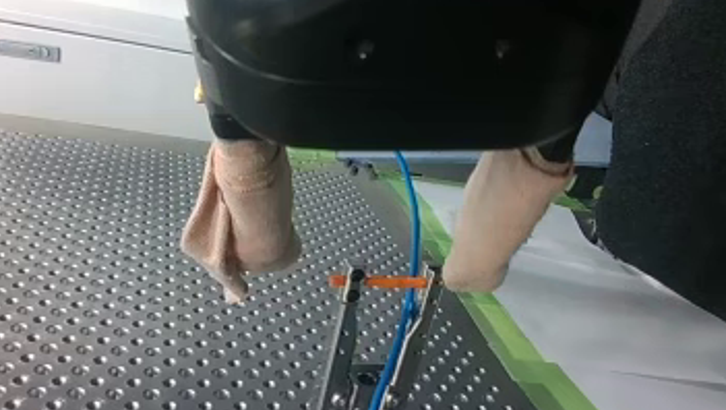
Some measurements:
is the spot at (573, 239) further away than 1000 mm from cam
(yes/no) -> No.
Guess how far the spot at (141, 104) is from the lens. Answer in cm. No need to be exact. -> Its depth is about 118 cm.
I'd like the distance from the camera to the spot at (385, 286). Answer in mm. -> Roughly 197 mm.
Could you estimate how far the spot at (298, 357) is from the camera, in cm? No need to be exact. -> Roughly 42 cm from the viewpoint.
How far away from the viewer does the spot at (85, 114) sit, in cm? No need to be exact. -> I'd say 116 cm.
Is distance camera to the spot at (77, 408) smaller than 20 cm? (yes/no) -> No.
